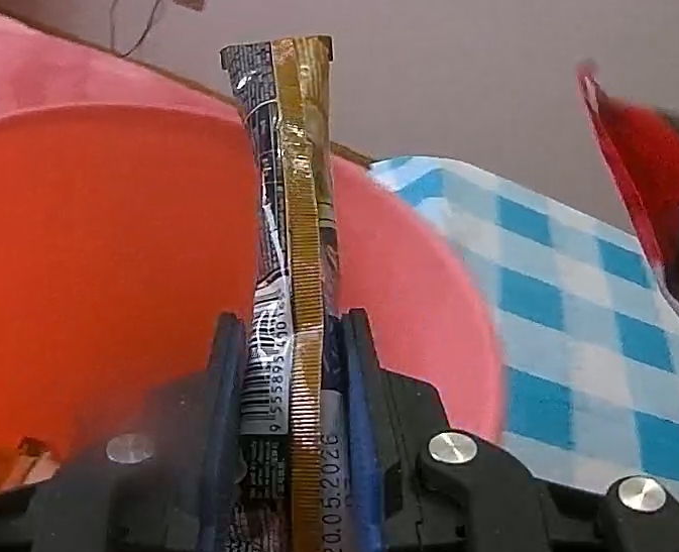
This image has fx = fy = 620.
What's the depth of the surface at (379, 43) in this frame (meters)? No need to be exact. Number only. 1.49
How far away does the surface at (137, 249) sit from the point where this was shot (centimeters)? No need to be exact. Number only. 26
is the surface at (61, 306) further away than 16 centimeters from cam Yes.
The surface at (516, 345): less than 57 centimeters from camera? Yes.
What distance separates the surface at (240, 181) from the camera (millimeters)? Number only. 261
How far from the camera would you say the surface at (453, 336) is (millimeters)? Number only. 204
